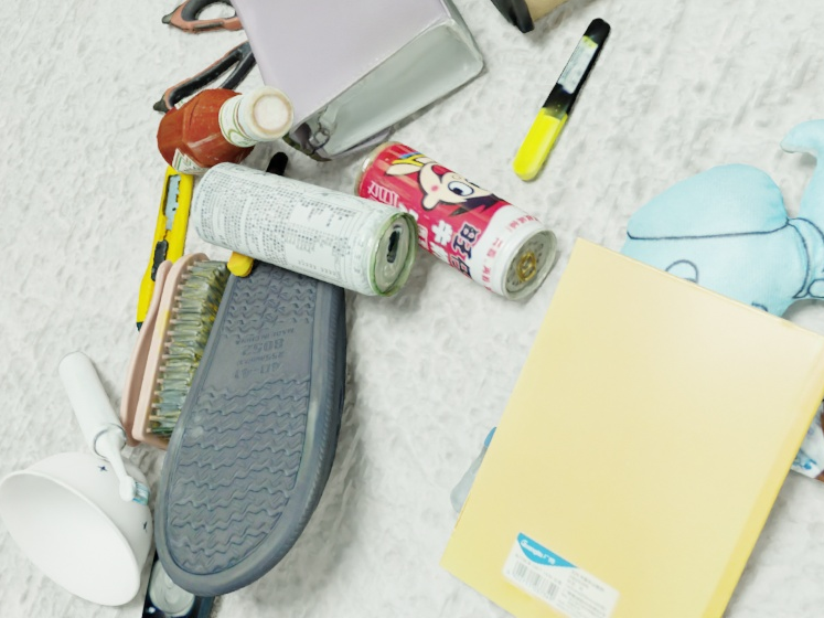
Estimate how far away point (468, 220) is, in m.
0.626
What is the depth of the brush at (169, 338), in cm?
72.4
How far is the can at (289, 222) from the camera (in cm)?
66.0
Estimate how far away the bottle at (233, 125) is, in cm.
72.0
